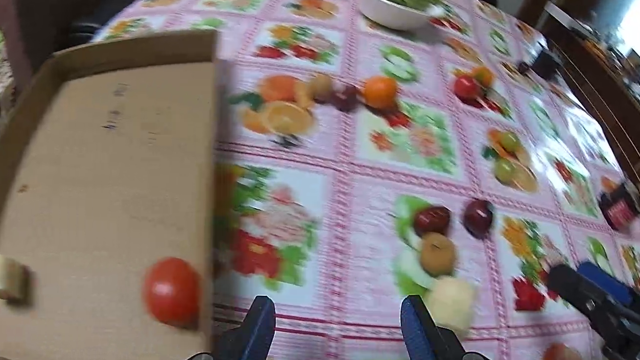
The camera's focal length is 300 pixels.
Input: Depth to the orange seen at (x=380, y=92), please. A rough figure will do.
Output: 25 cm
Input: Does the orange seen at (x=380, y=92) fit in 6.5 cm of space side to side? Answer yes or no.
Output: yes
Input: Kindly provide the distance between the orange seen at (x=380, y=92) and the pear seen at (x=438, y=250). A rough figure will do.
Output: 15 cm
